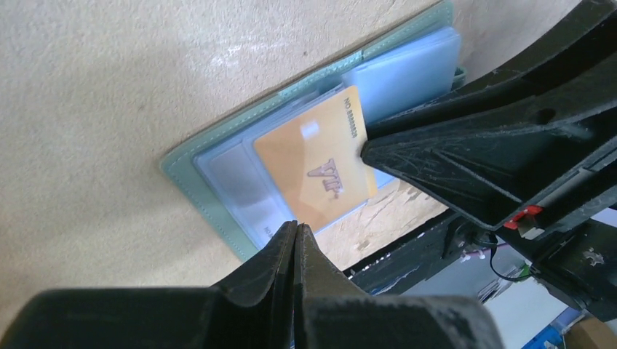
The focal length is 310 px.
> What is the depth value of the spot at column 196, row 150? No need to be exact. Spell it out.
thirteen centimetres
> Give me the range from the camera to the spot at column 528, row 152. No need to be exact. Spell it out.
fifteen centimetres
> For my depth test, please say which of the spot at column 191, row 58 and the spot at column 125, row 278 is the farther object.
the spot at column 125, row 278
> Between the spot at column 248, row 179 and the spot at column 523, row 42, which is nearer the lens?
the spot at column 248, row 179
